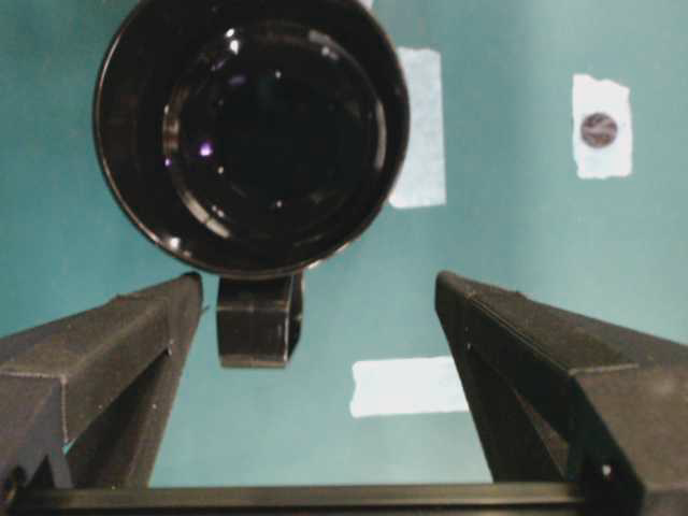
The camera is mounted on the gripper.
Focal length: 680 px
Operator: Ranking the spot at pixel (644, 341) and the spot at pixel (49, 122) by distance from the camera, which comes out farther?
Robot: the spot at pixel (49, 122)
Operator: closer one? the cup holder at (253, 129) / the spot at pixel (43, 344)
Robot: the spot at pixel (43, 344)
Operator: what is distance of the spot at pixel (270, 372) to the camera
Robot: 22.4 cm
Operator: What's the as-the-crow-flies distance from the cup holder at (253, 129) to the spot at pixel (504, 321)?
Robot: 11.8 cm
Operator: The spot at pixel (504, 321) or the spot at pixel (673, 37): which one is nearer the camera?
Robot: the spot at pixel (504, 321)
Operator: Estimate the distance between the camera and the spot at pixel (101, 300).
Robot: 22.6 cm
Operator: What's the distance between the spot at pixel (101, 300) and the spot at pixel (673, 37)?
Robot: 20.0 cm
